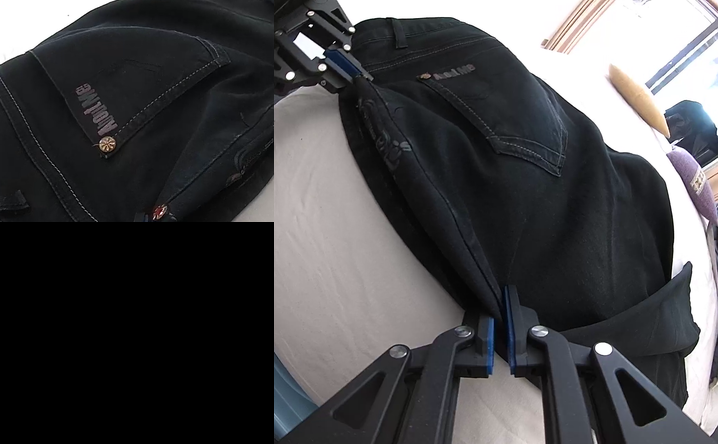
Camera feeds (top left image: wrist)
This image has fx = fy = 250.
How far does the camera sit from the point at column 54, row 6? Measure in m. 0.457m
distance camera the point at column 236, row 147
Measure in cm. 15.3cm
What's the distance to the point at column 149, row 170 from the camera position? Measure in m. 0.161m
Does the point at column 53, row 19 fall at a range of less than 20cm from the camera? no
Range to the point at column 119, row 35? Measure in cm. 21.3cm
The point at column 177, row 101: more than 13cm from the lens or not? yes
